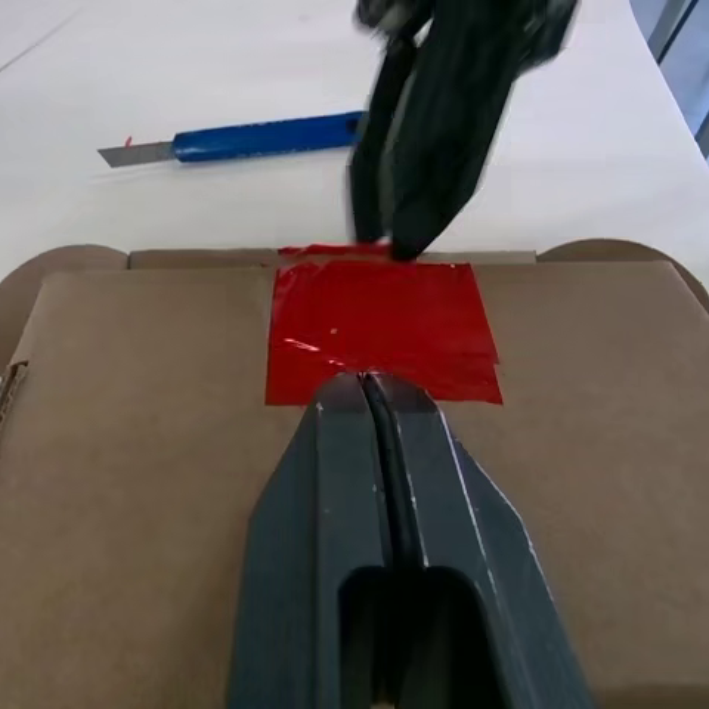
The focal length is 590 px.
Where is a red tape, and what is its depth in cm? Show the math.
Location: (381, 330)
Opposite edges: (270, 325), (487, 324)
Size in the image = √((487 - 270)² + (325 - 324)²) = 217 px
Physical size ≈ 4.6 cm
Distance from the camera = focal length · physical size / size in the image = 590 · 4.6 / 217 = 12.5 cm
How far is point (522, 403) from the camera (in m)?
0.11
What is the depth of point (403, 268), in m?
0.13
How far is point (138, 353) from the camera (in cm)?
11.6
